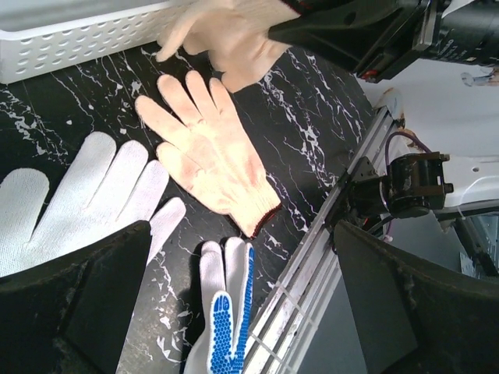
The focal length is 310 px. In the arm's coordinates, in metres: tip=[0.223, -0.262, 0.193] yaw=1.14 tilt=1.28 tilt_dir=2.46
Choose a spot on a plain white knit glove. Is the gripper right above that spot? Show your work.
Plain white knit glove: at (106, 192)
Going straight down, the gripper lands at: (121, 256)
Offset right in the picture ~ -0.024 m
Offset up in the picture ~ 0.056 m
Picture right, in the arm's axes = (cos(yaw), sin(yaw)) = (cos(1.14), sin(1.14)) = (0.418, 0.909)
Picture up, in the arm's axes = (-sin(yaw), cos(yaw)) = (-0.909, 0.418)
Move = offset right * picture right + offset up * picture up = -0.024 * (0.418, 0.909) + 0.056 * (-0.909, 0.418) = (-0.061, 0.002) m
New position = tip + move = (0.223, -0.262) + (-0.061, 0.002) = (0.162, -0.260) m
Length of the move = sqrt((-0.061)**2 + 0.002**2) = 0.061 m
Lined up (within 0.02 m)? 0.061 >= 0.02, so no
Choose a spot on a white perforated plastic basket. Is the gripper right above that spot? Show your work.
White perforated plastic basket: at (42, 50)
Going straight down, the gripper lands at: (121, 256)
Offset right in the picture ~ -0.096 m
Offset up in the picture ~ 0.144 m
Picture right, in the arm's axes = (cos(yaw), sin(yaw)) = (cos(1.14), sin(1.14)) = (0.418, 0.909)
Picture up, in the arm's axes = (-sin(yaw), cos(yaw)) = (-0.909, 0.418)
Move = offset right * picture right + offset up * picture up = -0.096 * (0.418, 0.909) + 0.144 * (-0.909, 0.418) = (-0.171, -0.027) m
New position = tip + move = (0.223, -0.262) + (-0.171, -0.027) = (0.052, -0.289) m
Length of the move = sqrt((-0.171)**2 + (-0.027)**2) = 0.173 m
Lined up (within 0.02 m)? 0.173 >= 0.02, so no
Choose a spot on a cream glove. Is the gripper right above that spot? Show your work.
Cream glove: at (208, 155)
Going straight down, the gripper lands at: (121, 256)
Offset right in the picture ~ 0.079 m
Offset up in the picture ~ 0.120 m
Picture right, in the arm's axes = (cos(yaw), sin(yaw)) = (cos(1.14), sin(1.14)) = (0.418, 0.909)
Picture up, in the arm's axes = (-sin(yaw), cos(yaw)) = (-0.909, 0.418)
Move = offset right * picture right + offset up * picture up = 0.079 * (0.418, 0.909) + 0.120 * (-0.909, 0.418) = (-0.076, 0.122) m
New position = tip + move = (0.223, -0.262) + (-0.076, 0.122) = (0.147, -0.140) m
Length of the move = sqrt((-0.076)**2 + 0.122**2) = 0.144 m
Lined up (within 0.02 m)? 0.144 >= 0.02, so no
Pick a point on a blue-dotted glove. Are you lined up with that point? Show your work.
Blue-dotted glove: at (217, 354)
Going straight down, the gripper lands at: (121, 256)
Offset right in the picture ~ 0.090 m
Offset up in the picture ~ -0.086 m
Picture right, in the arm's axes = (cos(yaw), sin(yaw)) = (cos(1.14), sin(1.14)) = (0.418, 0.909)
Picture up, in the arm's axes = (-sin(yaw), cos(yaw)) = (-0.909, 0.418)
Move = offset right * picture right + offset up * picture up = 0.090 * (0.418, 0.909) + (-0.086) * (-0.909, 0.418) = (0.116, 0.046) m
New position = tip + move = (0.223, -0.262) + (0.116, 0.046) = (0.339, -0.216) m
Length of the move = sqrt(0.116**2 + 0.046**2) = 0.125 m
Lined up (within 0.02 m)? 0.125 >= 0.02, so no
